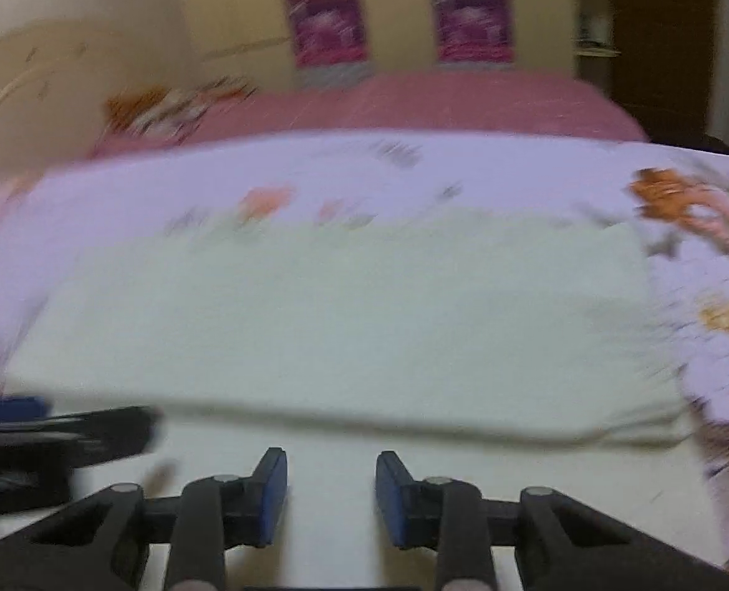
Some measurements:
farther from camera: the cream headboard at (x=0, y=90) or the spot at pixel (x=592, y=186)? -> the cream headboard at (x=0, y=90)
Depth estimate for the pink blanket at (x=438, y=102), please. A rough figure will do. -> approx. 1.42 metres
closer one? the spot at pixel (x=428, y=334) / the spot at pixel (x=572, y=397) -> the spot at pixel (x=572, y=397)
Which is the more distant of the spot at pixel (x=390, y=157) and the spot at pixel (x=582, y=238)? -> the spot at pixel (x=390, y=157)
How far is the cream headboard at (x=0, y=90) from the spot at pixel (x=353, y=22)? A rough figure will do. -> approx. 1.69 metres
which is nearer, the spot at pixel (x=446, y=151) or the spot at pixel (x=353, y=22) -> the spot at pixel (x=446, y=151)
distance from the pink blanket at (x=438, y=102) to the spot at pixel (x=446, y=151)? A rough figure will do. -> approx. 1.14 metres
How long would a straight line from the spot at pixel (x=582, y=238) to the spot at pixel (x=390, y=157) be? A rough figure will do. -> approx. 0.20 metres
